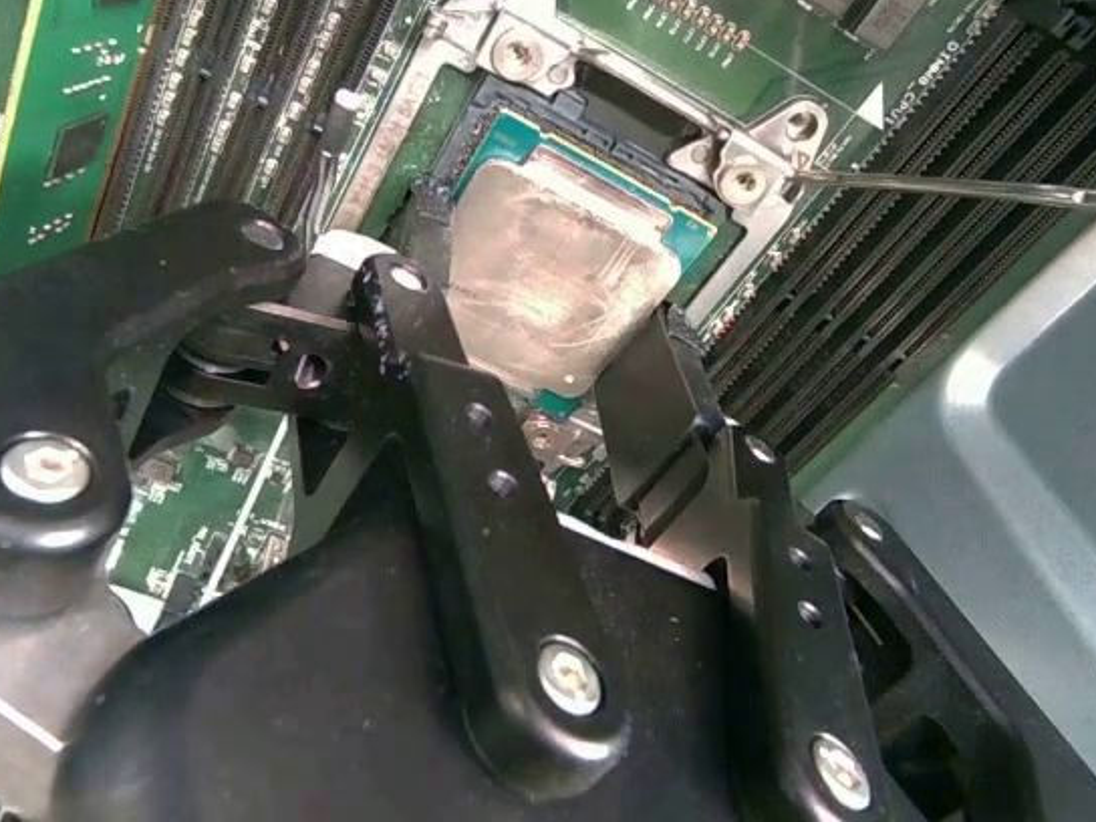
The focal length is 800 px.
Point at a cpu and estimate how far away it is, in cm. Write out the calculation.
Pixel: (557, 260)
Edge pixels: (454, 192), (635, 323)
Size in the image = √((635 - 454)² + (323 - 192)²) = 223 px
Actual size ≈ 4.1 cm
Depth = focal length · actual size / size in the image = 800 · 4.1 / 223 = 14.7 cm
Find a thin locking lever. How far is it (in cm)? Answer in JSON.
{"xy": [978, 194], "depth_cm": 11.0}
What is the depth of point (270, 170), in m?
0.145
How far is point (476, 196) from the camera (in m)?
0.136
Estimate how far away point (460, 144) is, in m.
0.141
